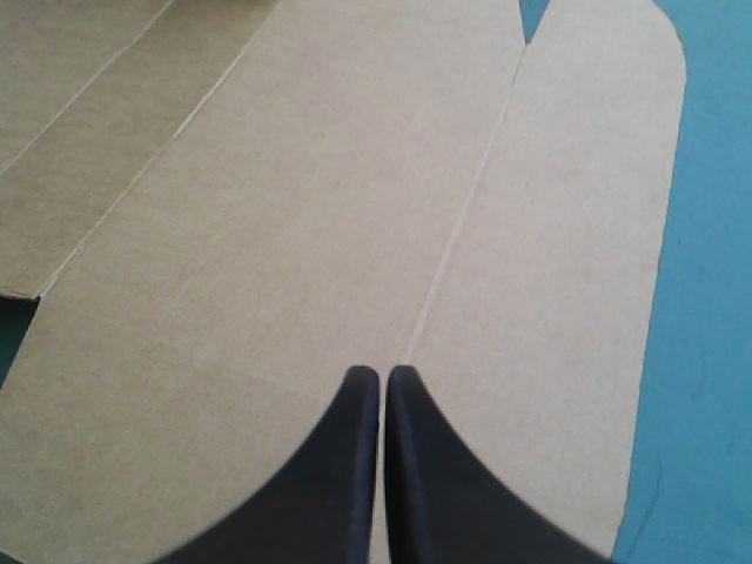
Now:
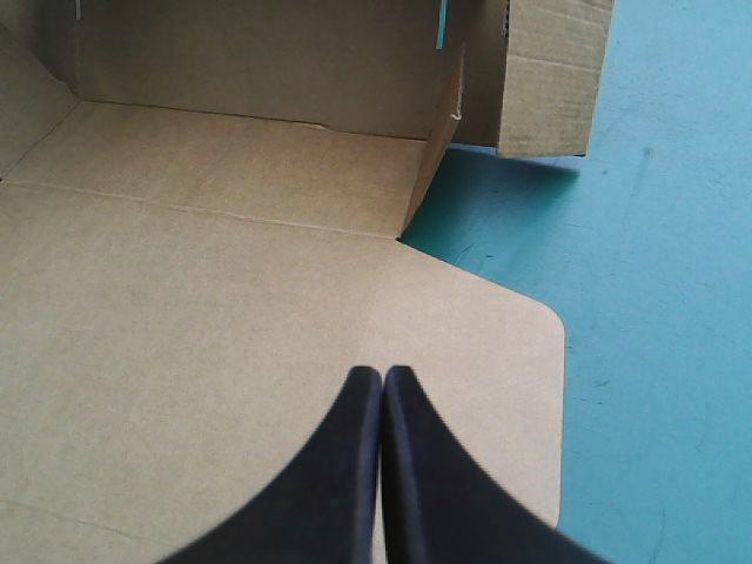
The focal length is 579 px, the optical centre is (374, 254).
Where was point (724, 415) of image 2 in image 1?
[720, 359]
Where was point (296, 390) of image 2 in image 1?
[285, 360]
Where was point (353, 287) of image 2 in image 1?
[337, 249]
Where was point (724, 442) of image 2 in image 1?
[720, 387]
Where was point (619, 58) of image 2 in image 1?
out of view
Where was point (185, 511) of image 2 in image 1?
[179, 488]
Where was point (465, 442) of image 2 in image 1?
[458, 402]
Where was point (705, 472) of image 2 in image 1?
[701, 419]
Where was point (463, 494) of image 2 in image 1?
on the gripper
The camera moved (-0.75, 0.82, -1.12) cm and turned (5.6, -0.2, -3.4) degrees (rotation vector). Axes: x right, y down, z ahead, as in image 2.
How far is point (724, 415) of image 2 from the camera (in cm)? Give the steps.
Match in image 1: (720, 359)
Lens distortion: small
With the camera's turn undone = (720, 359) rotated by (-5.6, 0.2, 3.4) degrees = (723, 440)
Shift in y = 440 − 415 = 25 px
Pixels from centre = 440 − 254 = 186 px
Depth = (focal length × move down − pixels from centre × move ahead) ÷ shift = (579 × 0.82 − 186 × (-1.12)) ÷ 25 = (474.78 − (-208.32)) ÷ 25 = 683.1 ÷ 25 = 27.3 cm
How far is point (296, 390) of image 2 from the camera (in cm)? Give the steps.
Match in image 1: (285, 360)
Lens distortion: small
With the camera's turn undone = (285, 360) rotated by (-5.6, 0.2, 3.4) degrees = (277, 414)
Shift in y = 414 − 390 = 24 px
Pixels from centre = 414 − 254 = 160 px
Depth = (focal length × move down − pixels from centre × move ahead) ÷ shift = (579 × 0.82 − 160 × (-1.12)) ÷ 24 = (474.78 − (-179.2)) ÷ 24 = 653.98 ÷ 24 = 27.2 cm
